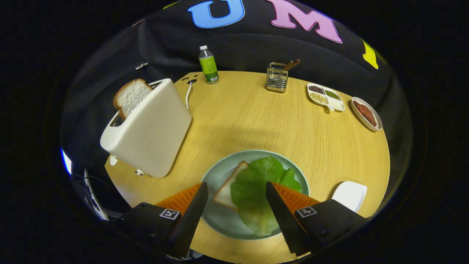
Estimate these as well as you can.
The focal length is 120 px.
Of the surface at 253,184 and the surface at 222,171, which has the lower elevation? The surface at 222,171
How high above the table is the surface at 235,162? 0.030 m
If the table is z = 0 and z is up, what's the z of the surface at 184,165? 0.000 m
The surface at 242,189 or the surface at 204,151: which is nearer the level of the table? The surface at 204,151
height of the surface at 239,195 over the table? 0.044 m
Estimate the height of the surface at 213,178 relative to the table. 0.025 m
